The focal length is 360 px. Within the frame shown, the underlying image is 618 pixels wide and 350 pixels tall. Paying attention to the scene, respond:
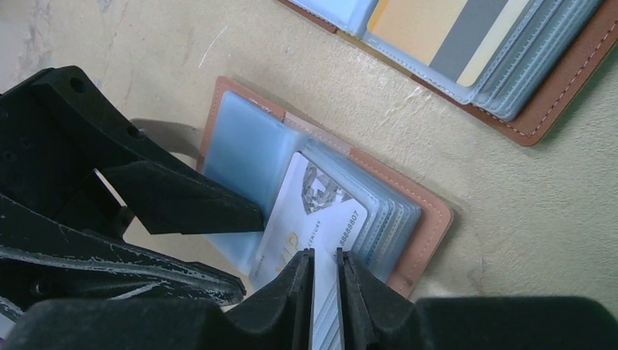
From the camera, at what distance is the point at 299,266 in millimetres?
117

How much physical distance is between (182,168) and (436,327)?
0.593ft

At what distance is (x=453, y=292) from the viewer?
0.496 feet

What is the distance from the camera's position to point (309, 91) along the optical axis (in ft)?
0.622

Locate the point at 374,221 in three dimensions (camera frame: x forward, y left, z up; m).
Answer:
(0.144, -0.027, -0.019)

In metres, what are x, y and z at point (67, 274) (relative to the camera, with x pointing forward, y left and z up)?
(0.158, 0.104, -0.043)

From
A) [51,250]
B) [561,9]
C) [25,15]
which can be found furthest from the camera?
[25,15]

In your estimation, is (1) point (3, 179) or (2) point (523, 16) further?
(1) point (3, 179)

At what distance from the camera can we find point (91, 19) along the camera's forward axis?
0.327 m

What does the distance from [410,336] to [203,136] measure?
221 millimetres

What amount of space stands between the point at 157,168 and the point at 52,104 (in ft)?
0.172

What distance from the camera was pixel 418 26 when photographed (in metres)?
0.134

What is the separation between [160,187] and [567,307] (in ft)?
0.626

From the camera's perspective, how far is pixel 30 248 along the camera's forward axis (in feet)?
0.436

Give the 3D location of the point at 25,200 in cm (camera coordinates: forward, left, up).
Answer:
(14.9, 11.4, -1.0)

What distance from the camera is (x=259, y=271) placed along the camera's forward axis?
20.1 cm

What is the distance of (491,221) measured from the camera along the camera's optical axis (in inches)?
5.50

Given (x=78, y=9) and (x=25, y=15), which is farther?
(x=25, y=15)

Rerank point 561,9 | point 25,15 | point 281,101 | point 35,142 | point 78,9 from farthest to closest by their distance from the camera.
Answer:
point 25,15, point 78,9, point 281,101, point 35,142, point 561,9

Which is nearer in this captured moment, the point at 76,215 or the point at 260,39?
the point at 76,215

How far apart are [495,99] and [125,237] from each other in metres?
0.317

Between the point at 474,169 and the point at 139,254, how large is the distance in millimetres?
143

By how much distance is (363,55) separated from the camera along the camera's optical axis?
0.168 m
